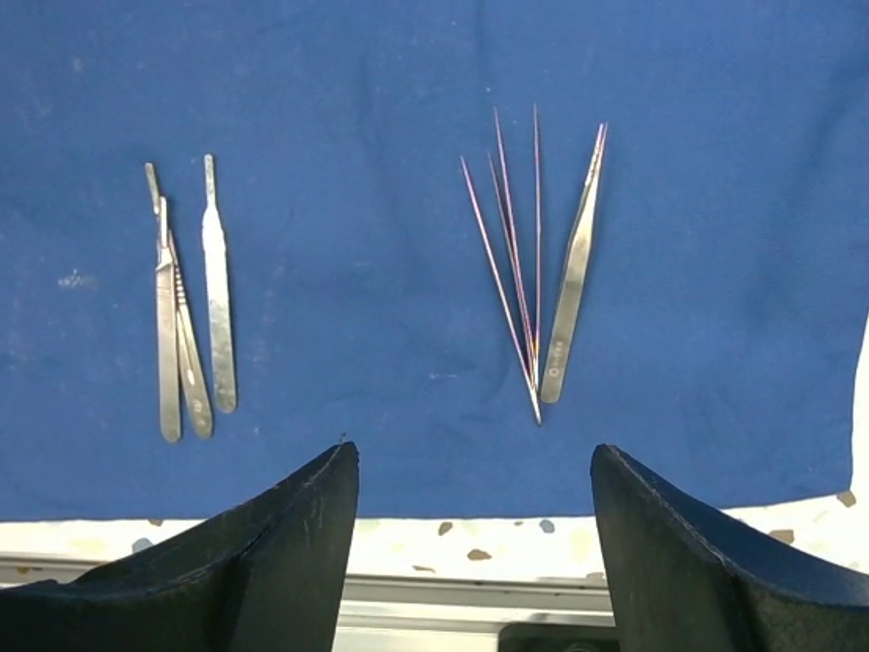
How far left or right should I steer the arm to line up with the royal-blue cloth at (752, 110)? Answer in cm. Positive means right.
12.1
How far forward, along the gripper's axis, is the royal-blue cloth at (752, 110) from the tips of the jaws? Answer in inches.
7.3
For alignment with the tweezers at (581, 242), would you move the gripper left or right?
right
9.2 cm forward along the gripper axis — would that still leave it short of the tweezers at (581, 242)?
yes
